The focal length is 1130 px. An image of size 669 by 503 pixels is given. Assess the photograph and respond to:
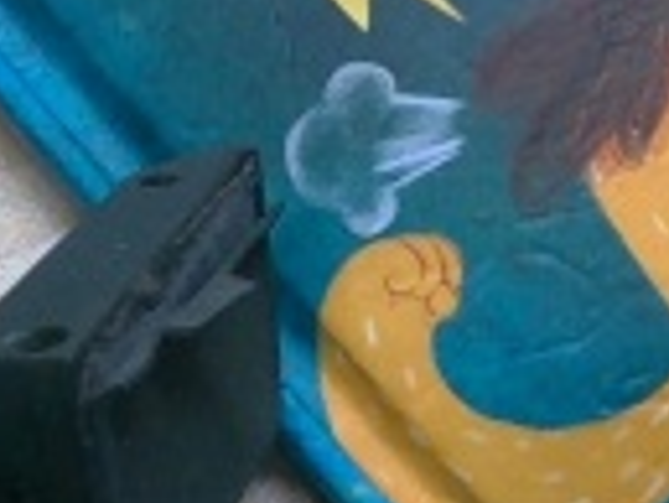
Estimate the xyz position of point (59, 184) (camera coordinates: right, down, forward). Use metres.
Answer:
(-0.027, -0.007, 0.123)

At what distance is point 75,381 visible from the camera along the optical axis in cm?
7.0

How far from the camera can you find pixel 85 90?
4.79 inches

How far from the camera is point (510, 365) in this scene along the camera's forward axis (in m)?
0.101

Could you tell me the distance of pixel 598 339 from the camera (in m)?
0.099

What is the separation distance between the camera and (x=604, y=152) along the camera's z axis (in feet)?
0.331

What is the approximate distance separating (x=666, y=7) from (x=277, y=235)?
1.65 inches

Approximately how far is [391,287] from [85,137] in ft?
0.124

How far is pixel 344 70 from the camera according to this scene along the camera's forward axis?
4.16 inches

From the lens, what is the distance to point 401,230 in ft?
0.339

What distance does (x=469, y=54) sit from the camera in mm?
104

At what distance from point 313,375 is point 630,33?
43 mm

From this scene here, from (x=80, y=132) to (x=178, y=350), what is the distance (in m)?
0.048

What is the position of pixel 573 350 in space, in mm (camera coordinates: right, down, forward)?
(22, 9, 99)

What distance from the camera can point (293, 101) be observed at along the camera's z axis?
0.106 meters

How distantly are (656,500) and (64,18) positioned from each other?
0.079 meters

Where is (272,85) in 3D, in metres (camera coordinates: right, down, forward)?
(-0.005, -0.015, 0.107)
